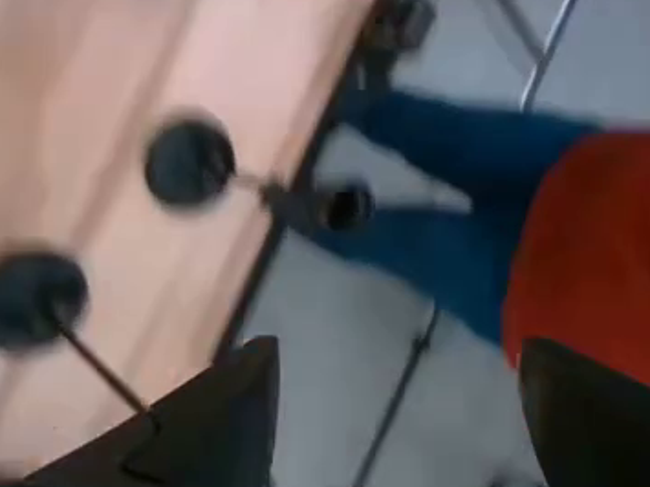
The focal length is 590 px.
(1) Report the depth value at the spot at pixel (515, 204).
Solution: About 882 mm
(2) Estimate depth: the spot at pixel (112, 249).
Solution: About 413 mm
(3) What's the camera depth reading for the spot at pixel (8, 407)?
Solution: About 385 mm
